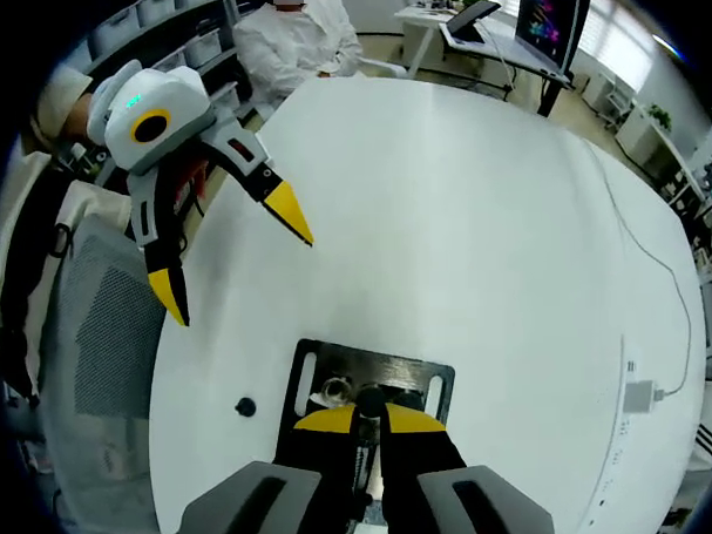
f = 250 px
Depth to the spot at 218,231, please. (Unit: m) Round it. Number only.

0.27

is the spot at 528,431 further away than 0.4 m from cam

no

Report the depth value at the spot at 416,234. (Unit: m) Round it. Number only.

0.24

camera to the spot at 447,264 distance pls
(Unit: m) Round it. Number only.

0.23

